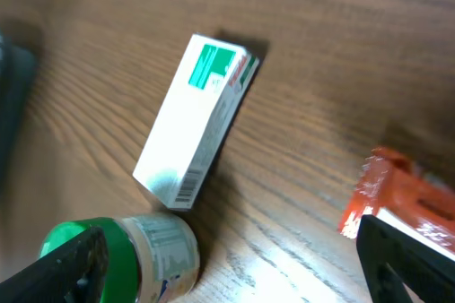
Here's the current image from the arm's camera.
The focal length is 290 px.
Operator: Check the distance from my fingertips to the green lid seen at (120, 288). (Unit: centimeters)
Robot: 8.8
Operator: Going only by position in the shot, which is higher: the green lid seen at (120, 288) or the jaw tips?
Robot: the jaw tips
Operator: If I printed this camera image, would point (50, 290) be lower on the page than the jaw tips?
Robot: yes
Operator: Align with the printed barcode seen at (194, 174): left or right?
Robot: left
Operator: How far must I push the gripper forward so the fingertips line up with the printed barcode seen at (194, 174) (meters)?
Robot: 0.104
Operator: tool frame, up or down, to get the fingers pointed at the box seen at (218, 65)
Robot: up
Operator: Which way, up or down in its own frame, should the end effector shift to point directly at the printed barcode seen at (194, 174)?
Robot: down
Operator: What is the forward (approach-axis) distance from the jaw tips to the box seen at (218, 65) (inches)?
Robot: 5.0
